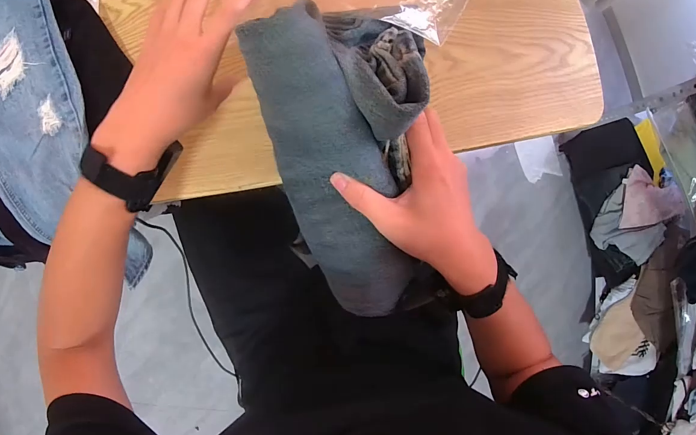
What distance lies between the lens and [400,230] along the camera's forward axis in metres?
0.288

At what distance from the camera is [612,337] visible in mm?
915

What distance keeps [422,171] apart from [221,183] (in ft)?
0.714

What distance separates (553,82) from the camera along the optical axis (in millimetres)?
385

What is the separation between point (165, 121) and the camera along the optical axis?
0.240m

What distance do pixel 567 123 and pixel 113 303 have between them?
53.3 centimetres

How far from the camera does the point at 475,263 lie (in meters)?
0.300

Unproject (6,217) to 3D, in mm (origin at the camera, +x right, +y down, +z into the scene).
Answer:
(-497, 28, 372)

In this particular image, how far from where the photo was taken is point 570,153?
3.394 feet

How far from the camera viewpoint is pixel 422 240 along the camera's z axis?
0.289m

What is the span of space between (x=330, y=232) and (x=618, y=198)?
3.530 ft

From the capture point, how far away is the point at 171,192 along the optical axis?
14.94 inches

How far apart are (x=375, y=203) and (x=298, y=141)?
0.248 ft

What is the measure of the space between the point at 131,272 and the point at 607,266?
49.89 inches

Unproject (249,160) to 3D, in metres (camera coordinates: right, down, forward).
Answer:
(-0.104, -0.060, 0.379)

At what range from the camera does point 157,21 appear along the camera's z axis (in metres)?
0.243

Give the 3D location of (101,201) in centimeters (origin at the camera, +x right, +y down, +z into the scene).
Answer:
(-18.4, -0.5, 23.4)
